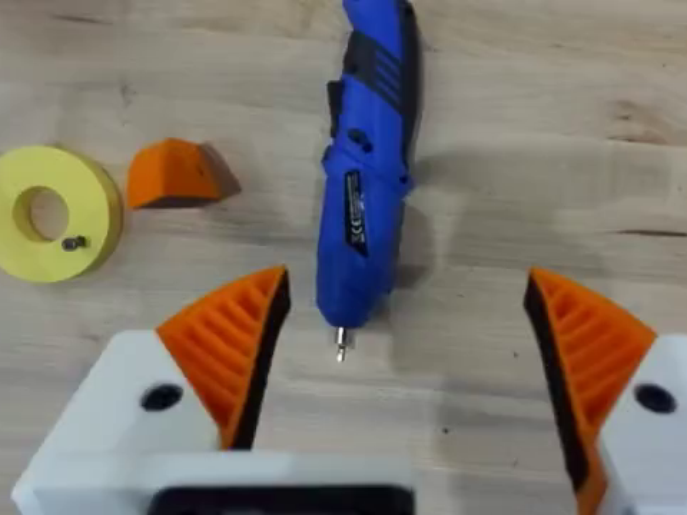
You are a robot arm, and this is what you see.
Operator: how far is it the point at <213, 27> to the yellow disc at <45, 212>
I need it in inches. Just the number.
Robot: 6.7
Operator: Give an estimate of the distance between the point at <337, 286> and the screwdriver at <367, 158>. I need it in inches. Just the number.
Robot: 3.1
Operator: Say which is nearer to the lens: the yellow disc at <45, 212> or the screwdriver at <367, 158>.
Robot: screwdriver
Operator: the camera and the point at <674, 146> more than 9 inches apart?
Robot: yes
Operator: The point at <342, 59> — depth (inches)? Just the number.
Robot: 13.6
